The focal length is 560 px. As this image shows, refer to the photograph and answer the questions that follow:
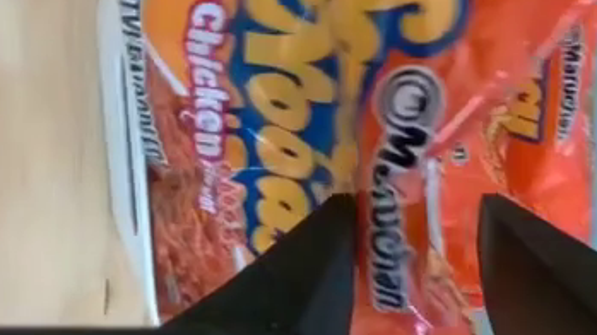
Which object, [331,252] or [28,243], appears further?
[28,243]

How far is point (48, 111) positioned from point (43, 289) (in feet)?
0.236

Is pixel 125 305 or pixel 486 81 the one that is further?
pixel 125 305

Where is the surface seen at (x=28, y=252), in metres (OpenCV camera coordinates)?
(-0.104, 0.033, 0.232)

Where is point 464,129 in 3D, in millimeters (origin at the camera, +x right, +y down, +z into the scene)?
(30, -7, 95)

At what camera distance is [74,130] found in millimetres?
230

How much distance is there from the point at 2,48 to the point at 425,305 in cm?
18.2

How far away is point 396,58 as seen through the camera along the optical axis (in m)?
0.097

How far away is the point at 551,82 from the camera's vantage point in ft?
0.715

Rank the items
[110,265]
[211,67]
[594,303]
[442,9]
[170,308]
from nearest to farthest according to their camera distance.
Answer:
[594,303] → [442,9] → [211,67] → [170,308] → [110,265]

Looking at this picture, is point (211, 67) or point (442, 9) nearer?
point (442, 9)

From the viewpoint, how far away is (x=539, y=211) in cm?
22.9

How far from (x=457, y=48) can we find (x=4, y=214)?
195 mm

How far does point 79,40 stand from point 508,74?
0.599ft

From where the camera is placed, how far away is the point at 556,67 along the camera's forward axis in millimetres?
216

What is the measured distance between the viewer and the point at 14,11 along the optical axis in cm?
21.1

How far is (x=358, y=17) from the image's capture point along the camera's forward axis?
101 millimetres

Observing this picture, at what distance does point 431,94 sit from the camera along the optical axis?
95 mm

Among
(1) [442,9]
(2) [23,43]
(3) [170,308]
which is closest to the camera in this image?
(1) [442,9]

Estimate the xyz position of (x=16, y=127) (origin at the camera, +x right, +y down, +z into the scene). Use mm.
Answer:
(-105, -16, 220)

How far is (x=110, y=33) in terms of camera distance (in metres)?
0.228

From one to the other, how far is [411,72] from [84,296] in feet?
0.650
